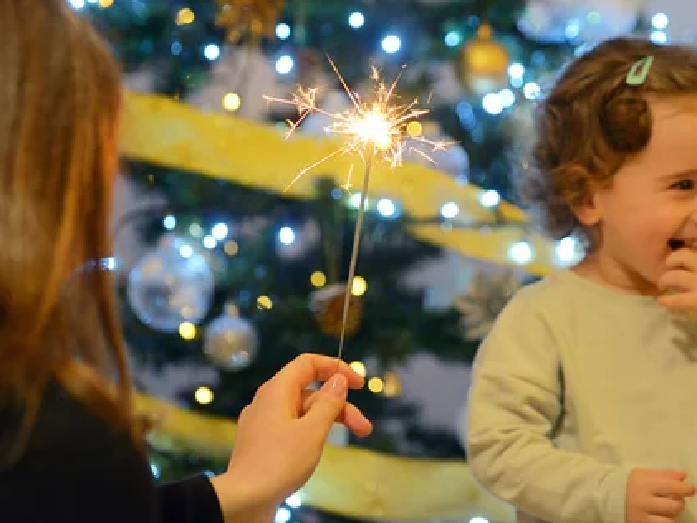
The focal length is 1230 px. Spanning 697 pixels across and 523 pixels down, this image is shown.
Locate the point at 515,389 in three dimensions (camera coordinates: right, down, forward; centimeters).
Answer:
(19, 15, 142)

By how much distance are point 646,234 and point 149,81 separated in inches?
45.2

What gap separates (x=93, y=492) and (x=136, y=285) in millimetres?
1279

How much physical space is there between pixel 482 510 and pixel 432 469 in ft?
0.37

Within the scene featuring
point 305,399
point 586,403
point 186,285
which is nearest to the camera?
point 305,399

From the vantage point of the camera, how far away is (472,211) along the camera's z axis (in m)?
2.12

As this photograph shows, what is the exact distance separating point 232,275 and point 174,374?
0.76 metres

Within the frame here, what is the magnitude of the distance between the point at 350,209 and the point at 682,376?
0.82 meters

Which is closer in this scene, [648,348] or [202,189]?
[648,348]

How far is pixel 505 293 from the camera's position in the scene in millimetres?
2078

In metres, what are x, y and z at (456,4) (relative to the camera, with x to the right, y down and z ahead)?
(0.19, -0.46, 2.19)

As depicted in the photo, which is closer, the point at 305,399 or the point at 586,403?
the point at 305,399

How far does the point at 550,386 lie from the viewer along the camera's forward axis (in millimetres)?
1439

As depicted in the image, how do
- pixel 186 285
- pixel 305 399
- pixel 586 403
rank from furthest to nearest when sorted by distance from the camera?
pixel 186 285
pixel 586 403
pixel 305 399

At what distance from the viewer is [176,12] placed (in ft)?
7.28

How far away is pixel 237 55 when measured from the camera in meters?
2.45

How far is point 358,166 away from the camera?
7.07ft

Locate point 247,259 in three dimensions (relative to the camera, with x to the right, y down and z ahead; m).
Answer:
(-0.18, 0.00, 2.20)

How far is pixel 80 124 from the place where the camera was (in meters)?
0.85

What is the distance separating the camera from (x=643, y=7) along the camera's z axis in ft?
7.82

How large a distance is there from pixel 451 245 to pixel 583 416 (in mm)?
745

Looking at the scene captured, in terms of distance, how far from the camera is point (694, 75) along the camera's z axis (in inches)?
58.6

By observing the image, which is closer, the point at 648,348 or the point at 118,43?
the point at 648,348
